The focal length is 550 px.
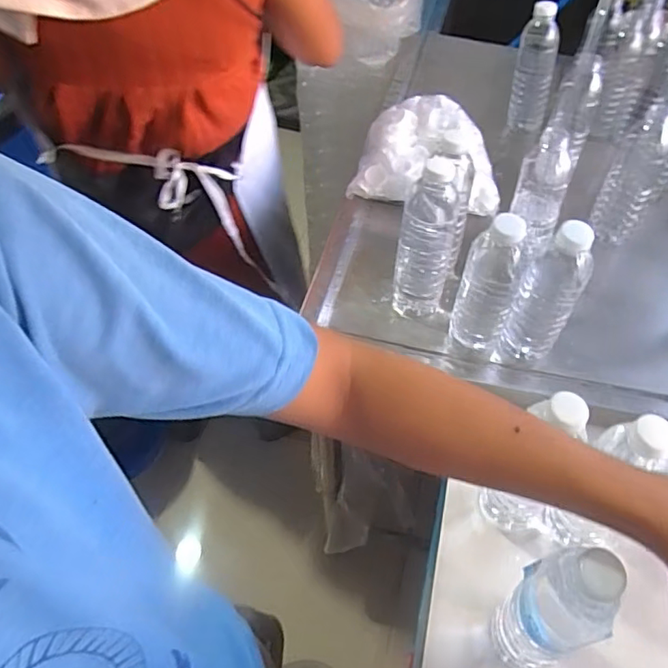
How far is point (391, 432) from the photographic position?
37.2 centimetres

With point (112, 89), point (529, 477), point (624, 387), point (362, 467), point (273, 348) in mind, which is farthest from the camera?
point (362, 467)

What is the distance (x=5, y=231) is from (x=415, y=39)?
1160 mm

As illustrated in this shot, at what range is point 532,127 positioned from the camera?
942mm

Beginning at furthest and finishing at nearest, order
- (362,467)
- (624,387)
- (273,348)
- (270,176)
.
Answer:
1. (362,467)
2. (270,176)
3. (624,387)
4. (273,348)

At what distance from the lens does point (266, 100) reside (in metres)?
0.85

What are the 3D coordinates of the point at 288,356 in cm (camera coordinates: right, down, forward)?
(-2.4, 1.2, 33.0)

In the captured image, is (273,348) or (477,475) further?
(477,475)

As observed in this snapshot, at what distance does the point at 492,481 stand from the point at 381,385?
0.327 feet

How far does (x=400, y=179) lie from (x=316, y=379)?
1.657ft

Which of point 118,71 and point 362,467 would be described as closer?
point 118,71

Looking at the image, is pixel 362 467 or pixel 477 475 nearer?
pixel 477 475

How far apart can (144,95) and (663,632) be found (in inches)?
32.76

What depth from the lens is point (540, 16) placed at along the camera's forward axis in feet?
2.63

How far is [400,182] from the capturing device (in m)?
0.79

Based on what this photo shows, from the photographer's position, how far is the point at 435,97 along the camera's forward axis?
0.83m

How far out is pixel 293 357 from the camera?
332 mm

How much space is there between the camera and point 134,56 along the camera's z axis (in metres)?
0.67

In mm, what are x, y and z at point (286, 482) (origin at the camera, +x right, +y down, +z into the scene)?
(-111, 383, 1512)

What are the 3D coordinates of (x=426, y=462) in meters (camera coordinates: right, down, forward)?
(0.065, 0.087, 0.378)

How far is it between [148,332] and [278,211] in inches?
28.57

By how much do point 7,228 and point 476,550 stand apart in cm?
50.5

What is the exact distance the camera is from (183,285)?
0.30m
